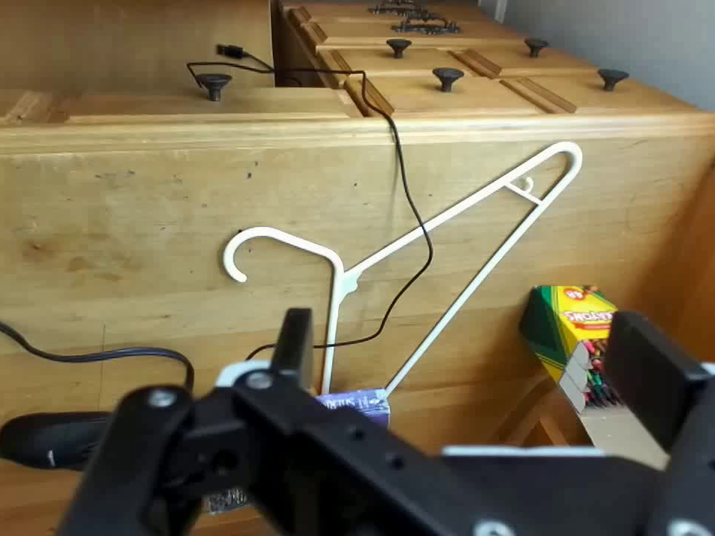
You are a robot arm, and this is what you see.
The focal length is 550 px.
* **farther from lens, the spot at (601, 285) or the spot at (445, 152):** the spot at (601, 285)
